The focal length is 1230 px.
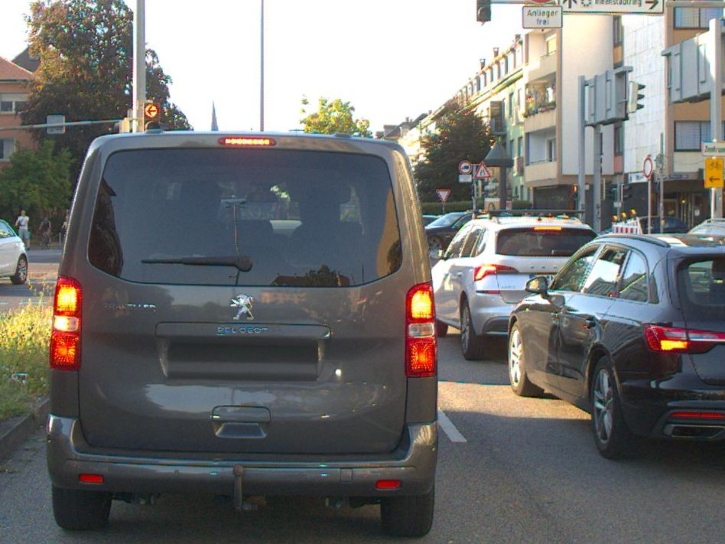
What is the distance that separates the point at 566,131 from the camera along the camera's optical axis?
221 ft

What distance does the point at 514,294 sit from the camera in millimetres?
13329

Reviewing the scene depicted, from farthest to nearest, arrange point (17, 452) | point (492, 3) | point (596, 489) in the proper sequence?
point (492, 3) → point (17, 452) → point (596, 489)

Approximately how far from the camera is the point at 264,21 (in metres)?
55.5

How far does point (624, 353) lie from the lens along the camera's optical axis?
789 centimetres

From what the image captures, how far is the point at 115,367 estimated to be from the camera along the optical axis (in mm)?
5471

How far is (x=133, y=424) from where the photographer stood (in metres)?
5.52

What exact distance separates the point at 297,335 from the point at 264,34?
51305 millimetres

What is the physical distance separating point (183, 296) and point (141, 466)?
0.73 metres

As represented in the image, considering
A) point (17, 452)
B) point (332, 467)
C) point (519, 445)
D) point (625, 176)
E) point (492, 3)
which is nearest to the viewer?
point (332, 467)

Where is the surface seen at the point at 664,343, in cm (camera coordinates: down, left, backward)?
(41, -182, -761)

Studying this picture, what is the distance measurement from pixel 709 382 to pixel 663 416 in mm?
377

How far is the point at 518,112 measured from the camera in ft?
250

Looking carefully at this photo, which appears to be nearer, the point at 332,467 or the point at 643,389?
the point at 332,467

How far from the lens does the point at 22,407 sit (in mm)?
8686

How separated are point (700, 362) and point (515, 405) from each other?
315cm

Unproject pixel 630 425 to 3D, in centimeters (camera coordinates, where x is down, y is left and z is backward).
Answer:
(93, -170, -800)

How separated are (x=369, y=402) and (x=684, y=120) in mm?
57456

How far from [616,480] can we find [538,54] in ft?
225

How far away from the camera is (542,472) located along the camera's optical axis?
764cm

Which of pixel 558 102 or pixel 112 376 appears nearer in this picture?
pixel 112 376

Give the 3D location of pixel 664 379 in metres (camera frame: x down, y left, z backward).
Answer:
(0.62, -1.82, -7.61)

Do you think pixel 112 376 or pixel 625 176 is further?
pixel 625 176
